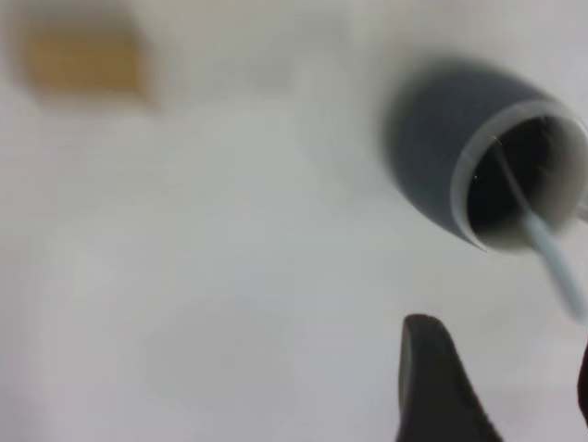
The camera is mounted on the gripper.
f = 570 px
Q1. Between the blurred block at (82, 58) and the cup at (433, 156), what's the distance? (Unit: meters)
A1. roughly 0.196 meters

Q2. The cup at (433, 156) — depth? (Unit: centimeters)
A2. Maybe 33.2 centimeters.

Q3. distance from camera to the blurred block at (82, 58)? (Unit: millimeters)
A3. It's about 279 millimeters away.

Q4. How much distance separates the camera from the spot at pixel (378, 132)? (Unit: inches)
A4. The spot at pixel (378, 132) sits about 14.1 inches away.

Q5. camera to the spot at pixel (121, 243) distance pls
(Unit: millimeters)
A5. I'd estimate 351 millimeters.

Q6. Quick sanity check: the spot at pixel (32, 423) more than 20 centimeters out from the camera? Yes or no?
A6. yes

